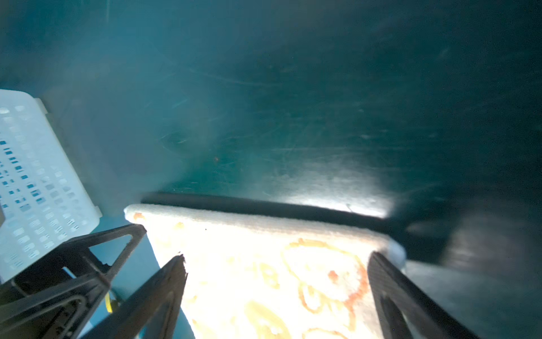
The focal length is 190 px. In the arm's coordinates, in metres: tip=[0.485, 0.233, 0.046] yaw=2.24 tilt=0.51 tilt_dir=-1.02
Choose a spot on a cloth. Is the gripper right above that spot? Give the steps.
Cloth: at (277, 281)
Spot straight below the gripper: (286, 238)
Error right in the image ~ -0.005 m
Error up in the image ~ -0.040 m
Image right, in the arm's axes = (cos(yaw), sin(yaw)) = (cos(2.24), sin(2.24)) = (-0.620, 0.784)
Image up, in the arm's axes = (-sin(yaw), cos(yaw)) = (-0.784, -0.620)
Move = error right * image right + error up * image up = -0.005 * (-0.620, 0.784) + (-0.040) * (-0.784, -0.620) = (0.034, 0.021) m
New position = tip + move = (0.485, 0.233) + (0.034, 0.021) = (0.519, 0.254) m
Length of the move = sqrt(0.034**2 + 0.021**2) = 0.040 m
Lined up (within 0.02 m)? 0.040 >= 0.02, so no
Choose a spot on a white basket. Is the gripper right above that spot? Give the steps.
White basket: at (51, 213)
Spot straight below the gripper: (286, 238)
Error right in the image ~ -0.313 m
Error up in the image ~ -0.075 m (as if seen from straight overhead; perspective puts the point's pixel above the landing spot)
Image right, in the arm's axes = (cos(yaw), sin(yaw)) = (cos(2.24), sin(2.24)) = (-0.620, 0.784)
Image up, in the arm's axes = (-sin(yaw), cos(yaw)) = (-0.784, -0.620)
Move = error right * image right + error up * image up = -0.313 * (-0.620, 0.784) + (-0.075) * (-0.784, -0.620) = (0.253, -0.199) m
New position = tip + move = (0.485, 0.233) + (0.253, -0.199) = (0.738, 0.034) m
Length of the move = sqrt(0.253**2 + (-0.199)**2) = 0.322 m
Lined up (within 0.02 m)? 0.322 >= 0.02, so no
